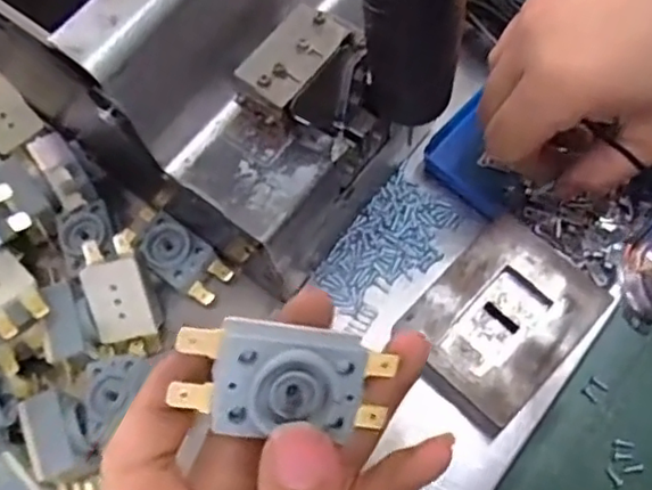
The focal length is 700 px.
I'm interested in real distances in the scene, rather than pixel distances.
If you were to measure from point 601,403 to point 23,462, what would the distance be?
26.7 centimetres

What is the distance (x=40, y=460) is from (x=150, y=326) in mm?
73

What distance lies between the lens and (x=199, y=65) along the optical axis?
0.947ft

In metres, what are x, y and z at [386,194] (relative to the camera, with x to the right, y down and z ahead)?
(0.031, -0.026, 0.357)

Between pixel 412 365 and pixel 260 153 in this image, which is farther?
pixel 260 153

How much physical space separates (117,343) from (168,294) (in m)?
0.033

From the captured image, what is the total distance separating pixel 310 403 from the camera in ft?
0.580

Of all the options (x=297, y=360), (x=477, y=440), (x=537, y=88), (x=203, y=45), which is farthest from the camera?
(x=477, y=440)

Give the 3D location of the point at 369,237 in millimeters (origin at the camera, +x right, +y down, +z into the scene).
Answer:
(22, -4, 350)

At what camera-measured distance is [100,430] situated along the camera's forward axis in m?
0.314

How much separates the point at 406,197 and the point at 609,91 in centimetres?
12.8

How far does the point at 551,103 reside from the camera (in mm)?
256

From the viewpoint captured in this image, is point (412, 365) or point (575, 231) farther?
point (575, 231)

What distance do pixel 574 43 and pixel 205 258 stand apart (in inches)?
7.56

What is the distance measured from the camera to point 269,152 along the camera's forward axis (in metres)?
0.285

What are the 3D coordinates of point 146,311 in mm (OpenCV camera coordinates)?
(-85, 31, 333)

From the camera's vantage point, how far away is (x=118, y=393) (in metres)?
0.321

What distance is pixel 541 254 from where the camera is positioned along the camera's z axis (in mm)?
315

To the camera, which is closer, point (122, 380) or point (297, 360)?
point (297, 360)

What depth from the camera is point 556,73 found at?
249 mm

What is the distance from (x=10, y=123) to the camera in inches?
14.77

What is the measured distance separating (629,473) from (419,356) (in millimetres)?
193

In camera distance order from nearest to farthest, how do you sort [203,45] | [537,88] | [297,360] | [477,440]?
1. [297,360]
2. [537,88]
3. [203,45]
4. [477,440]
